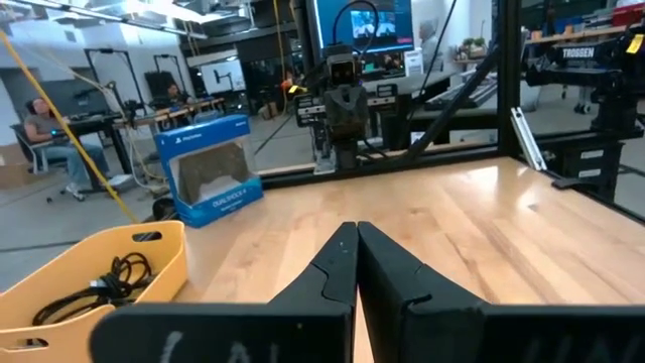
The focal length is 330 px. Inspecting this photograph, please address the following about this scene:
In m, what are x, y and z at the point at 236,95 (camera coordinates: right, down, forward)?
(-1.545, -1.549, 5.670)

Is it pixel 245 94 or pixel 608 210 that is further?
pixel 245 94

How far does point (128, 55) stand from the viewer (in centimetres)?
483.9

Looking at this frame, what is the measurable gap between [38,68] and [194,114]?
6.431 ft

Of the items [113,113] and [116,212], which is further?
[113,113]

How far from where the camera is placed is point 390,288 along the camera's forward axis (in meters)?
0.068

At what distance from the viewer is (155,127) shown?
4.259 metres

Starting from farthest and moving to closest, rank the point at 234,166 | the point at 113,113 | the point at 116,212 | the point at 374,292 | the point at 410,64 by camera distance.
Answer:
the point at 113,113 > the point at 116,212 > the point at 410,64 > the point at 234,166 > the point at 374,292

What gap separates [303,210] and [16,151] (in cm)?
652.8

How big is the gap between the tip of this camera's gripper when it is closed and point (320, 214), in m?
0.489

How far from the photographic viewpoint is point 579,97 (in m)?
4.522

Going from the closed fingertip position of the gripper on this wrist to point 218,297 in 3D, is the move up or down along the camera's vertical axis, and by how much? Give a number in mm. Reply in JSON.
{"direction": "down", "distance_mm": 123}

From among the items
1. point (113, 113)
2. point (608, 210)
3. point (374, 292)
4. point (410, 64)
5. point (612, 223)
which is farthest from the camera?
point (113, 113)

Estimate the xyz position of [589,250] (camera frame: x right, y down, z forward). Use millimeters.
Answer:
(308, 77, 377)

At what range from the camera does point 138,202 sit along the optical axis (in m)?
3.477

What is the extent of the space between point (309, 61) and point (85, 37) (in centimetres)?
519.6

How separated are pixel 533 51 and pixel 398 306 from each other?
6042 millimetres

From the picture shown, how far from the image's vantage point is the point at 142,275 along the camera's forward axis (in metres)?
0.455

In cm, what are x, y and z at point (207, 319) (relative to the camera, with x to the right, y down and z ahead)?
(-1.3, 1.4, 3.5)

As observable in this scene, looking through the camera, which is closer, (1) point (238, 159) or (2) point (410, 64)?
(1) point (238, 159)

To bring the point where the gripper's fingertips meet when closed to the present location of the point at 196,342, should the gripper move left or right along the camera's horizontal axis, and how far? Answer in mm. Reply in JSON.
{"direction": "left", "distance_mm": 24}

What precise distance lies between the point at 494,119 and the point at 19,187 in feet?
22.444

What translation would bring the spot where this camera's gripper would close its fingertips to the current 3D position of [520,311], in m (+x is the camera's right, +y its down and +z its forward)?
(0.011, -0.005, -0.075)

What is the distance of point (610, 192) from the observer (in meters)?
0.730

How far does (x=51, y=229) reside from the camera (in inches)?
124.84

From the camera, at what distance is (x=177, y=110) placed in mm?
4856

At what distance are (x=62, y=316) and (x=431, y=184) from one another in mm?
593
